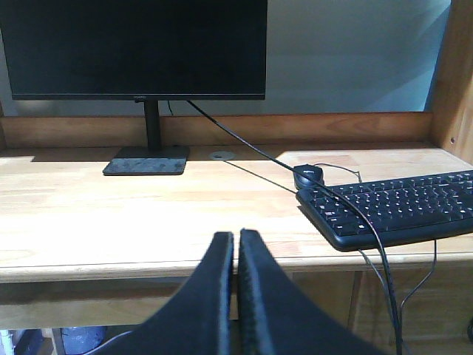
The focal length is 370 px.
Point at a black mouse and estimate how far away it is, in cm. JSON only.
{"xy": [310, 175], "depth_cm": 71.7}
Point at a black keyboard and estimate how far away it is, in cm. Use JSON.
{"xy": [399, 208], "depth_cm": 59.7}
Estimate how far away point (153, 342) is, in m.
0.061
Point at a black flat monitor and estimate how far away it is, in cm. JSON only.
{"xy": [134, 48], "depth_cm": 75.4}
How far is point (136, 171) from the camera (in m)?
0.796
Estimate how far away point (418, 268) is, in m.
0.535
